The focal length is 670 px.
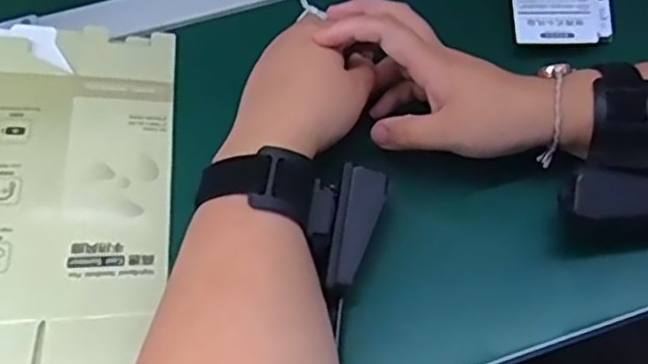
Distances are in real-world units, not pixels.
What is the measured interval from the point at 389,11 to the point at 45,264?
242 mm

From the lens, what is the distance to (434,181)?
0.409 meters

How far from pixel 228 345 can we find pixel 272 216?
6.5cm

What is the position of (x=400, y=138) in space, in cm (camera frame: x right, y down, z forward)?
(4.6, -2.6, 39.2)

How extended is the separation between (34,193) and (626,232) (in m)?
0.341

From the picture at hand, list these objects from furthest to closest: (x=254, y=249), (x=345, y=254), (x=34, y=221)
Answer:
1. (x=34, y=221)
2. (x=345, y=254)
3. (x=254, y=249)

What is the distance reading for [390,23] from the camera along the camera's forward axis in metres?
0.373

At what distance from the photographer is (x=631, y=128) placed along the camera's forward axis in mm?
339

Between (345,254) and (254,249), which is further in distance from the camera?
(345,254)

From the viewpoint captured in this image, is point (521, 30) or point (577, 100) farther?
point (521, 30)

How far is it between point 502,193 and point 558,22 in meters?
0.132

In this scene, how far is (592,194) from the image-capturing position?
341mm

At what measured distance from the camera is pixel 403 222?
41.0 cm

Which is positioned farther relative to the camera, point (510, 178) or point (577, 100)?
point (510, 178)

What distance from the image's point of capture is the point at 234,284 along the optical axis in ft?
1.066

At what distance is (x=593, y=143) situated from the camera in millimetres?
353

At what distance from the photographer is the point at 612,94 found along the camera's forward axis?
0.344 meters

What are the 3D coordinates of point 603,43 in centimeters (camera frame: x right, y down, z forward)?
(19.2, -9.5, 43.3)

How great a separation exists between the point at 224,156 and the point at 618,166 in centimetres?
21.3

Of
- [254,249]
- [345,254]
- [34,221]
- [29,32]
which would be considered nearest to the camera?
[254,249]

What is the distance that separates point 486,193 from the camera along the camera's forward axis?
1.320 ft

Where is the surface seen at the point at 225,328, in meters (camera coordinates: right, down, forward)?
(-0.042, 0.065, 0.317)

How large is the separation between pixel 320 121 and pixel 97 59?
19.5 cm
